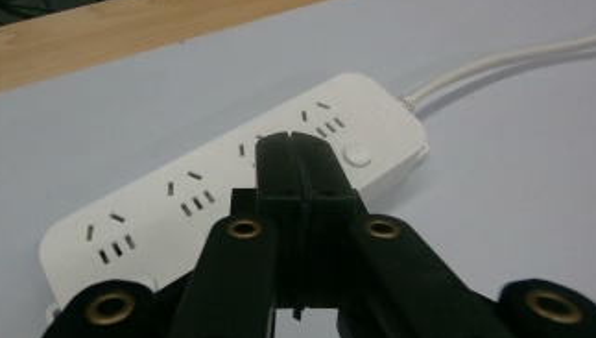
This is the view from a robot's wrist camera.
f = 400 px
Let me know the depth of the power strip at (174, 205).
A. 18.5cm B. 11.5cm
A.
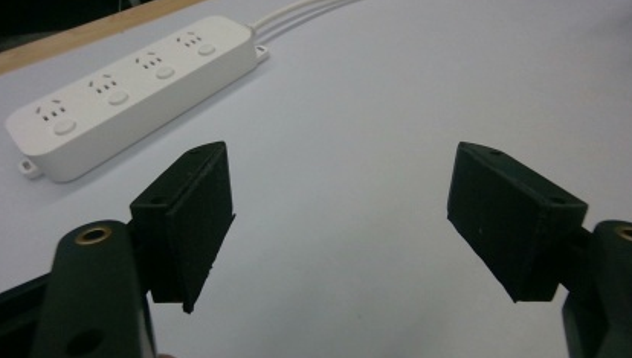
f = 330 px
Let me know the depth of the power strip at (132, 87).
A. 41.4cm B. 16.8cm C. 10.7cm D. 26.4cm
D.
